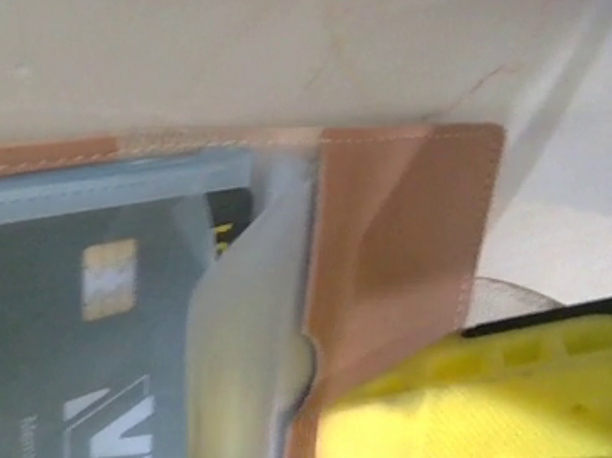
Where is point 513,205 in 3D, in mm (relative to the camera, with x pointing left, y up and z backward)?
(-61, 7, -210)

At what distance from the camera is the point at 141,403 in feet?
0.34

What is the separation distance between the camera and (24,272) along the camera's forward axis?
82 millimetres

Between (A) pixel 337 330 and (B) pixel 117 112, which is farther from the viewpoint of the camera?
(A) pixel 337 330

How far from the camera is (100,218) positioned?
0.290ft

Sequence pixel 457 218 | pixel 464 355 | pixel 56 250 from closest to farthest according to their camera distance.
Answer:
1. pixel 56 250
2. pixel 464 355
3. pixel 457 218

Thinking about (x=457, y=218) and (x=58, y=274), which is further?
(x=457, y=218)

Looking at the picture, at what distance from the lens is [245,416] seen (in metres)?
0.13

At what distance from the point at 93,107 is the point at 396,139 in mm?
70

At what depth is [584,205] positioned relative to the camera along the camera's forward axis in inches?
9.99

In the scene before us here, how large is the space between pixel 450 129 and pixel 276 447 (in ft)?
0.27

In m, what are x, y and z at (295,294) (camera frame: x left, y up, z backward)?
(0.002, -0.013, -0.131)

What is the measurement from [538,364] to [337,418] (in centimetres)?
3.8

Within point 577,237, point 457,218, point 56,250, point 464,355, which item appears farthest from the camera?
point 577,237

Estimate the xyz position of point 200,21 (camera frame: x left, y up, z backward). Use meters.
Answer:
(0.017, 0.033, -0.106)

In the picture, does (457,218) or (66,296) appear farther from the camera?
(457,218)

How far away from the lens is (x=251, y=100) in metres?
0.12

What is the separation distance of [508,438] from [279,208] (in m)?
0.06

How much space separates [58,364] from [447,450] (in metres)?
0.08

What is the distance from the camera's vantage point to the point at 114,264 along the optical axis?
92 mm

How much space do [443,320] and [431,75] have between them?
66 millimetres

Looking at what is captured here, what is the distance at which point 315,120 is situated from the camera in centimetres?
13.3

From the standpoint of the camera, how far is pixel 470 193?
0.585ft
